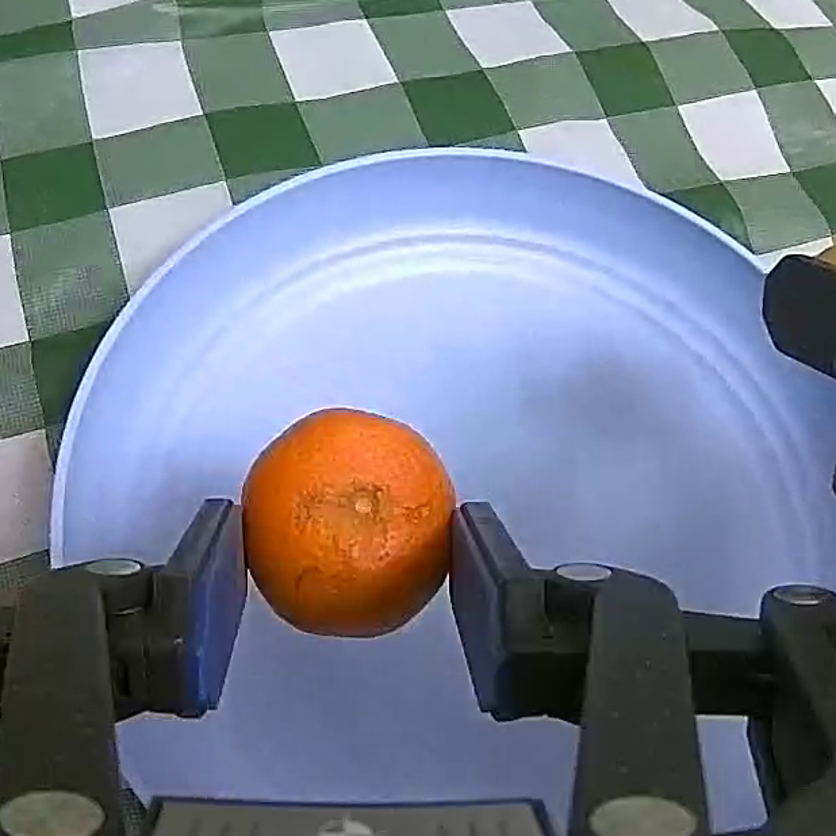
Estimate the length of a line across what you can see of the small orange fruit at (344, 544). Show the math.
Actual size ≈ 3.1 cm
Edge pixels: (336, 635), (356, 411)
Apparent size = √((356 - 336)² + (635 - 411)²) = 225 px
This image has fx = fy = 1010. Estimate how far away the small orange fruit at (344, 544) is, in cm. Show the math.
Distance from the camera = focal length × actual size / apparent size = 1010 × 3.1 / 225 = 13.9 cm
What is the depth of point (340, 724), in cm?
19.8
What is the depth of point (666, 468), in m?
0.24
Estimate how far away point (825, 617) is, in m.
0.09
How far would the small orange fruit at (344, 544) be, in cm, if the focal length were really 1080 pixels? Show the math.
Distance from the camera = focal length × actual size / apparent size = 1080 × 3.1 / 225 = 14.9 cm
